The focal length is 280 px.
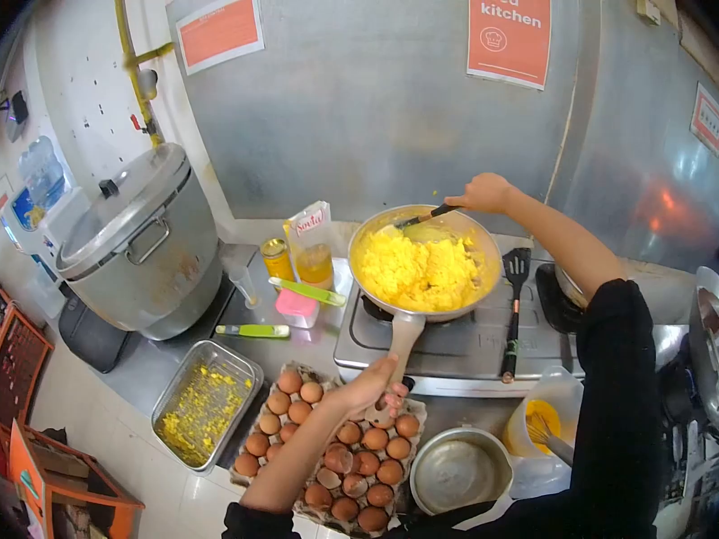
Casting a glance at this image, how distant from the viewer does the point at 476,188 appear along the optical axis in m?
0.415

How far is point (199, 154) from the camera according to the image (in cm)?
81.7

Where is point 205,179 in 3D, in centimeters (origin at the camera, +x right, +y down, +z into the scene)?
(-58.3, -34.3, 89.1)

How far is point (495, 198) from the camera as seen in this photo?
0.388m

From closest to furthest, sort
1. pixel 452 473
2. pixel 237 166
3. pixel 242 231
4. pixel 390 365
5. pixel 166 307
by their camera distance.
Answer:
1. pixel 390 365
2. pixel 452 473
3. pixel 166 307
4. pixel 237 166
5. pixel 242 231

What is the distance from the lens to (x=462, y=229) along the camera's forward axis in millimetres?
627

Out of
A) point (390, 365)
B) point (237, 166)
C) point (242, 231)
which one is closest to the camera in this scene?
point (390, 365)

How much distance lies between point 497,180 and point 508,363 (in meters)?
0.335

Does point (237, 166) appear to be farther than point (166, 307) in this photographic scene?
Yes

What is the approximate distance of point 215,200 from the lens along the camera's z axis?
959 millimetres

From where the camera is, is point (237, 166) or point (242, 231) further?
point (242, 231)

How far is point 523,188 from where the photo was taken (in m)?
0.701

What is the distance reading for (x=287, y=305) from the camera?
2.113 ft

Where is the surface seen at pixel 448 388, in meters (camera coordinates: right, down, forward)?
(0.172, 0.229, 0.481)

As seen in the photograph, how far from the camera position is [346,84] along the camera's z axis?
0.611m

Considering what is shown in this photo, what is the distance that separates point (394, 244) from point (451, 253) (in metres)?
0.127

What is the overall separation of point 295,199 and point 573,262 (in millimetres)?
852

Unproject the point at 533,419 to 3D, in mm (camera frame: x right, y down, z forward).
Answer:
(346, 297, 407)

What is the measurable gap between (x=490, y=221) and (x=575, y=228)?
700 mm

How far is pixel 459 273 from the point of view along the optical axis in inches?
21.91

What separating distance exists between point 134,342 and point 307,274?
62.2 cm

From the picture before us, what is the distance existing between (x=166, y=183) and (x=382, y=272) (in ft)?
1.630
